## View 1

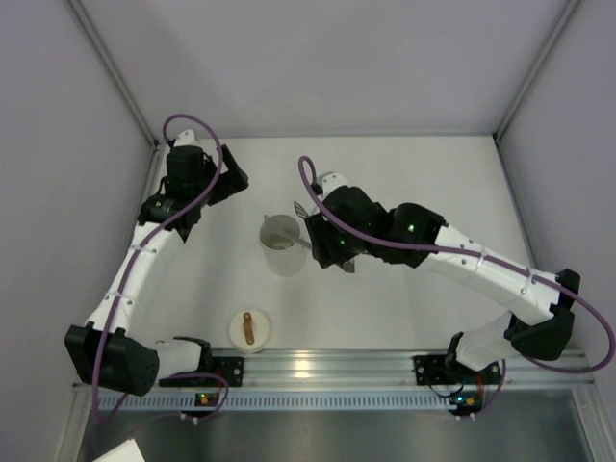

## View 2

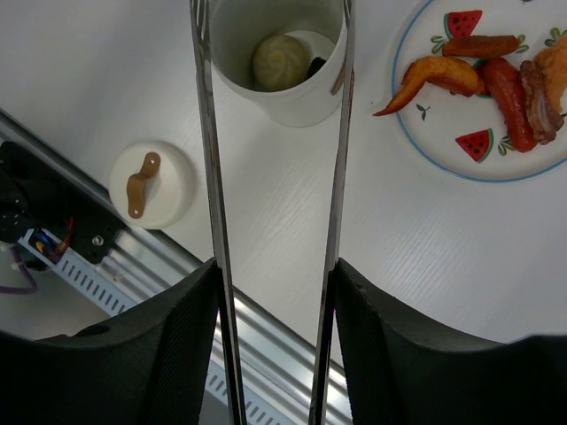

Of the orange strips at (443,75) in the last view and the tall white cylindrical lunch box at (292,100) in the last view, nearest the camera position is the tall white cylindrical lunch box.
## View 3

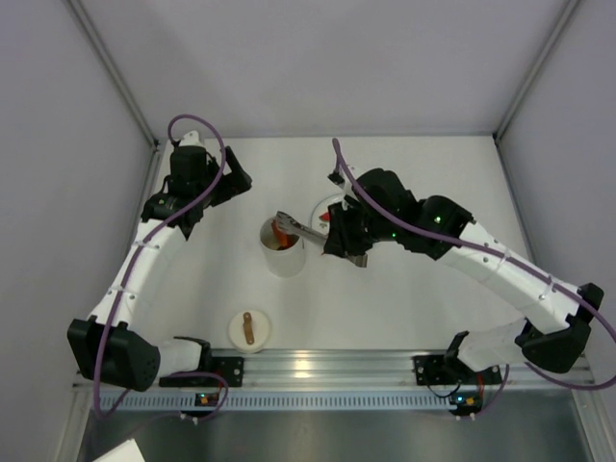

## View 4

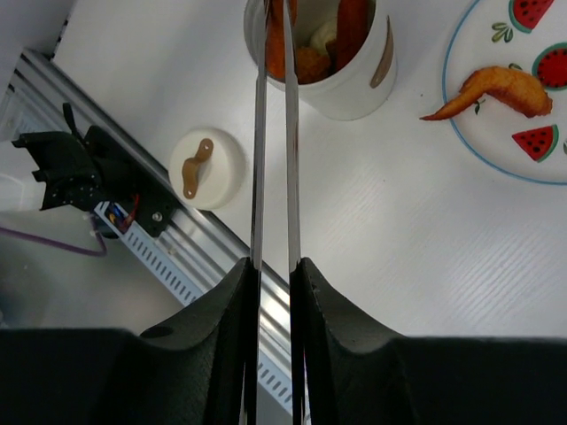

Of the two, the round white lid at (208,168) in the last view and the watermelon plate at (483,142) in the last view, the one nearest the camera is the watermelon plate.
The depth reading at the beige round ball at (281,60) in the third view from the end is 34.5 centimeters.
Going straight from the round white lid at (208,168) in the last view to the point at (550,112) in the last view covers 36.5 centimeters.
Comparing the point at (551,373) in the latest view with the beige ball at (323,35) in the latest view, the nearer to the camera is the point at (551,373) in the latest view.
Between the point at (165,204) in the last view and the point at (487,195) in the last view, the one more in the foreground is the point at (487,195) in the last view.
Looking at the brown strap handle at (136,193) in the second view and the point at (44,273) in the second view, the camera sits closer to the brown strap handle at (136,193) in the second view.
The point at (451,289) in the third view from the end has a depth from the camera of 38.2 centimeters.
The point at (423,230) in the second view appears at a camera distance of 38.0 centimeters.
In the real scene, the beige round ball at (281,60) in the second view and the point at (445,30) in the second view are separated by 17.0 centimeters, point to point.
